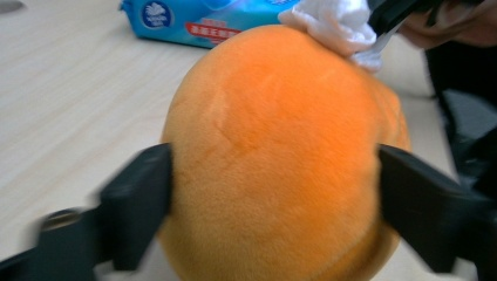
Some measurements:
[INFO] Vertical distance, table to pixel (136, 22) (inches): 0.8
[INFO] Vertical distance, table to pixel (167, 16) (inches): 1.3
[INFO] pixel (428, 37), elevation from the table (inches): 3.2
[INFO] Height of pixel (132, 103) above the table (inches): 0.0
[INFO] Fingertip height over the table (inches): 2.5
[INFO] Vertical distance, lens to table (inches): 5.9
